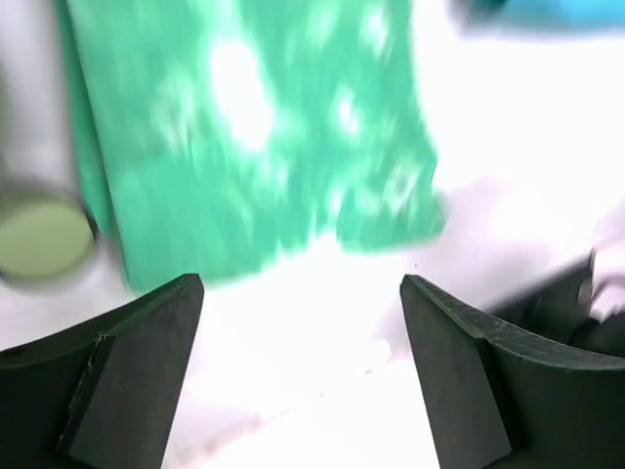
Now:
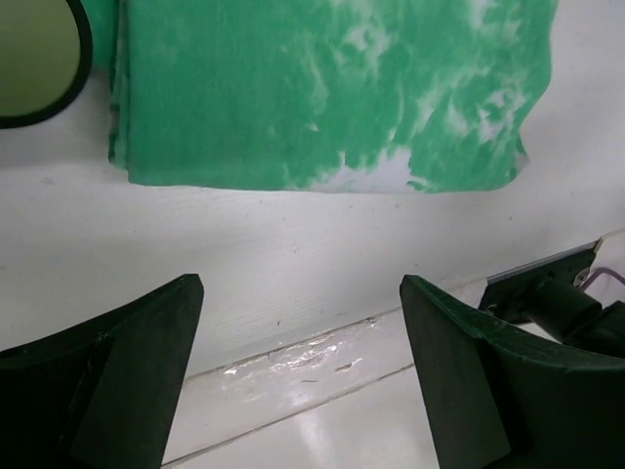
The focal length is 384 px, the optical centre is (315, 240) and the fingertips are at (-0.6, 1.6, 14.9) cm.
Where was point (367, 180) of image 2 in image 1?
[306, 253]
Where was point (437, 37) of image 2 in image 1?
[326, 148]
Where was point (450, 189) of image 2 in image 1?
[385, 243]
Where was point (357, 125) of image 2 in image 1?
[283, 221]
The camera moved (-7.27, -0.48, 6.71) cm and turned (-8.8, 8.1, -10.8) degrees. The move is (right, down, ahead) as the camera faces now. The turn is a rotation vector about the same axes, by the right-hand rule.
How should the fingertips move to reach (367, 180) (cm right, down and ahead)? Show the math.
Match in image 1: (306, 253)
Lens distortion: small
Without the rotation = (306, 253) rotated by (8.8, -8.1, 10.8) degrees = (254, 187)
Shift in x = 254 - 367 = -113 px
Pixels from centre = 254 - 315 = -61 px
Depth = (focal length * move right - pixels from centre * move ahead) / shift = (384 * (-7.27) - (-61) * 6.71) / (-113) = (-2791.68 - (-409.31)) / (-113) = -2382.37 / (-113) = 21.1 cm
Right of the camera = (x - centre x) * depth / focal length = (367 - 315) * 21.1 / 384 = 2.9 cm
Down from the camera = (y - centre y) * depth / focal length = (180 - 240) * 21.1 / 384 = -3.3 cm
Offset = (right, down, depth) - fingertips = (2.9, -3.3, 21.1) - (-0.6, 1.6, 14.9) = (3.5, -4.9, 6.2) cm
Between the fingers? no
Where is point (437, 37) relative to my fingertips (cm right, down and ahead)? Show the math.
Match in image 1: (326, 148)
Lens distortion: small
Without the rotation = (326, 148) rotated by (8.8, -8.1, 10.8) degrees = (295, 81)
Shift in x = 295 - 437 = -142 px
Pixels from centre = 295 - 315 = -20 px
Depth = (focal length * move right - pixels from centre * move ahead) / shift = (384 * (-7.27) - (-20) * 6.71) / (-142) = (-2791.68 - (-134.2)) / (-142) = -2657.48 / (-142) = 18.7 cm
Right of the camera = (x - centre x) * depth / focal length = (437 - 315) * 18.7 / 384 = 5.9 cm
Down from the camera = (y - centre y) * depth / focal length = (37 - 240) * 18.7 / 384 = -9.9 cm
Offset = (right, down, depth) - fingertips = (5.9, -9.9, 18.7) - (-0.6, 1.6, 14.9) = (6.5, -11.5, 3.8) cm
Between the fingers? no
